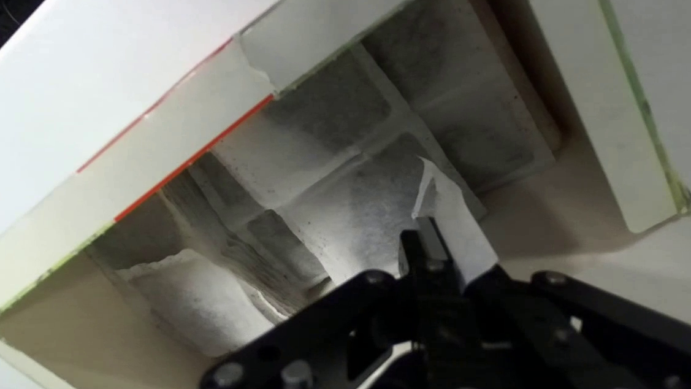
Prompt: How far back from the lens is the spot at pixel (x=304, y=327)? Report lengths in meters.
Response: 0.102 m.

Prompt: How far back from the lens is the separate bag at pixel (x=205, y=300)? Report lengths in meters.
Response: 0.226 m.

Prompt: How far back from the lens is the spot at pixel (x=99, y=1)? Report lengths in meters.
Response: 0.246 m.

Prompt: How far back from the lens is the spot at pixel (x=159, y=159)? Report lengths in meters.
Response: 0.139 m.

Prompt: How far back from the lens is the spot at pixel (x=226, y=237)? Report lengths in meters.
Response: 0.227 m.

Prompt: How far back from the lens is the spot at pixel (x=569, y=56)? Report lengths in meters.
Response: 0.125 m.

